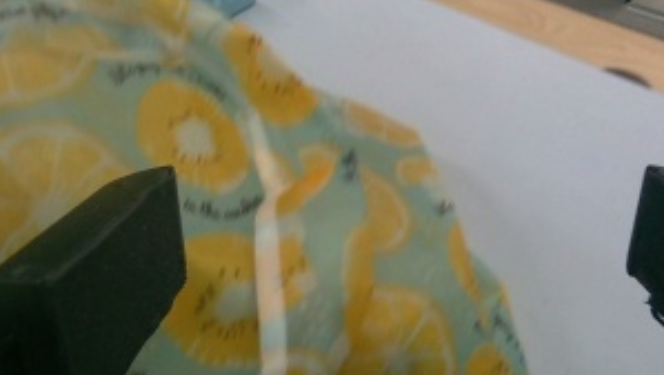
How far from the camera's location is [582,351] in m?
0.237

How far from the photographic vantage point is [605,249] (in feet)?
0.883

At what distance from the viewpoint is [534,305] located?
0.254 m

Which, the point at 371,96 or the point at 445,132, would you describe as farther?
the point at 371,96

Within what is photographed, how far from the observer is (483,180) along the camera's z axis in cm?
30.6

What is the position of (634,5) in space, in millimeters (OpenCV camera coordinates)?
(1002, -603, 1498)

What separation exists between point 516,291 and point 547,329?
0.079ft

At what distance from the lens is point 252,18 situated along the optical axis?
46.2 cm

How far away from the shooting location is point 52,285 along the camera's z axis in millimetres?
58

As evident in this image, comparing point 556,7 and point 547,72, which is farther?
point 556,7

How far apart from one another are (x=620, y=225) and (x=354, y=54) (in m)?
0.239

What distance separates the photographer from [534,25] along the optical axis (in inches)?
17.49

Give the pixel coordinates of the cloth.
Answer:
(116, 167)

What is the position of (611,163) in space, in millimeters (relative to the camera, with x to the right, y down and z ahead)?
(185, -16, 306)

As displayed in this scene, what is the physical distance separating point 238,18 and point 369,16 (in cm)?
12.8

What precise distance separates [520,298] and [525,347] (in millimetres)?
27

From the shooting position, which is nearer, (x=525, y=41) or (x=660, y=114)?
(x=660, y=114)

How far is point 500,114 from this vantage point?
1.119ft
